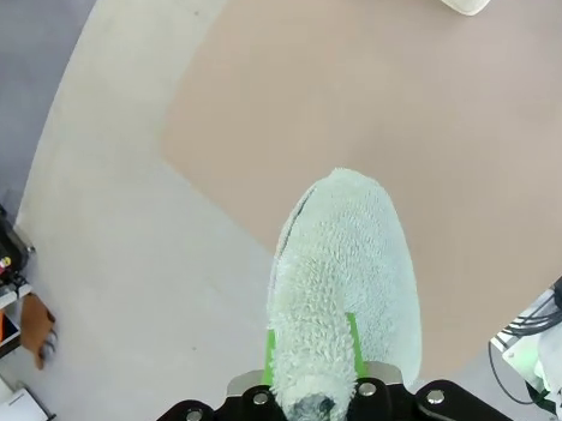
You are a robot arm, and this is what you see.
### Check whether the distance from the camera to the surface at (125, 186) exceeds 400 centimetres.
No.

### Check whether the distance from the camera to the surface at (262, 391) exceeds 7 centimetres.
Yes.

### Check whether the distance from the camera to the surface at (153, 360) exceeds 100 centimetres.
Yes.

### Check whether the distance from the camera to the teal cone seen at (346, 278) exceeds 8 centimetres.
Yes.

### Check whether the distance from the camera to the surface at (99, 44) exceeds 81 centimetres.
Yes.

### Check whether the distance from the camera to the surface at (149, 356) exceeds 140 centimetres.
Yes.

